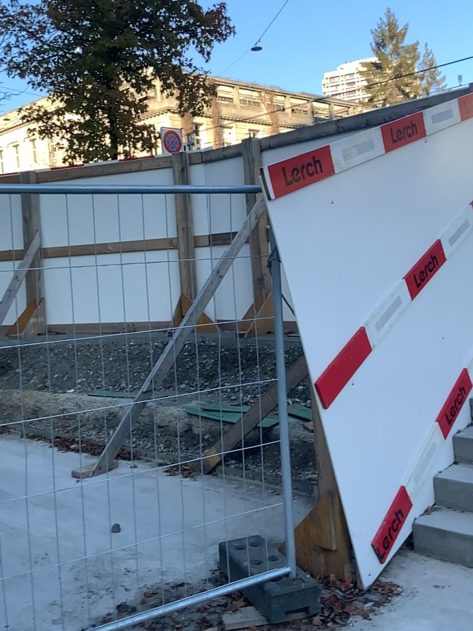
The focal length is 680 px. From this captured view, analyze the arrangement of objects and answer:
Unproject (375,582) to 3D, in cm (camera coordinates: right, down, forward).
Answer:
(67, 130, 342)

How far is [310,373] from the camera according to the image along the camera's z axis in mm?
3215

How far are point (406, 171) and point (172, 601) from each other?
263cm

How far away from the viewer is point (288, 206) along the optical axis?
10.2 feet

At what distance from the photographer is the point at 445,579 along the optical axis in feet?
11.5

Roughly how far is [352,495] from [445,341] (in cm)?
137

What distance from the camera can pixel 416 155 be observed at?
4075 millimetres

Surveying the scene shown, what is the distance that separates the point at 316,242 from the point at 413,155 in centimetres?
116

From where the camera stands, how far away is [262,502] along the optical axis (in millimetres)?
4750

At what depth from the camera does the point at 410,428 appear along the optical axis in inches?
158

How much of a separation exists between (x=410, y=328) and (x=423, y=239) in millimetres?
571

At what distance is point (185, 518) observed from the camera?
4517 mm

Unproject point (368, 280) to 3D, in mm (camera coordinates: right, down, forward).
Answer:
(709, -187, 3675)

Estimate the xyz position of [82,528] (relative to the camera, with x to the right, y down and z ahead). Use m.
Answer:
(-0.99, 1.36, 4.47)

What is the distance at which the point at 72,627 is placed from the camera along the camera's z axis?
328 centimetres

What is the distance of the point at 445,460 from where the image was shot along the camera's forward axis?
4.13 meters
